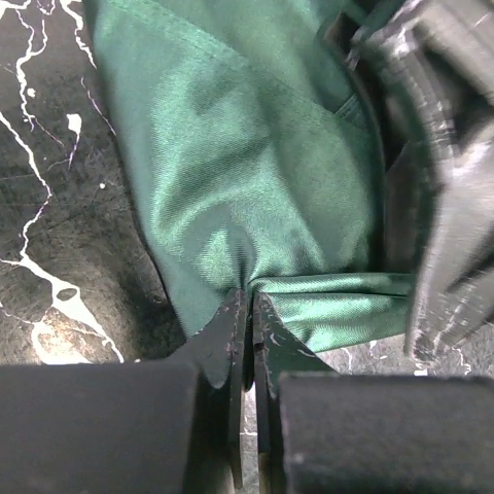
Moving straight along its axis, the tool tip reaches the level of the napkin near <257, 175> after 1.8 in.
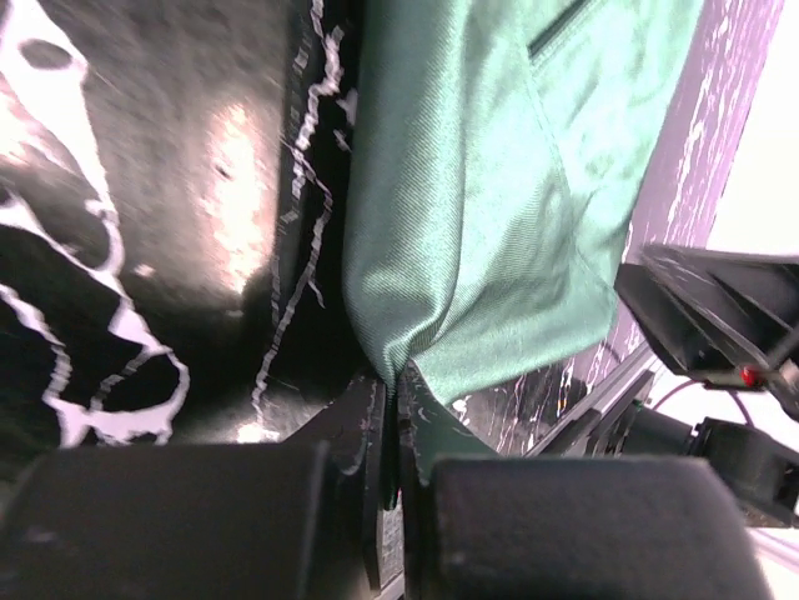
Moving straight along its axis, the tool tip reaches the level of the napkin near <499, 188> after 2.7 in.
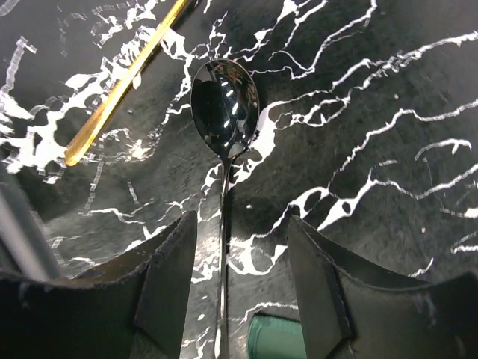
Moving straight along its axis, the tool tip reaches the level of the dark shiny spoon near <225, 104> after 1.8 in.
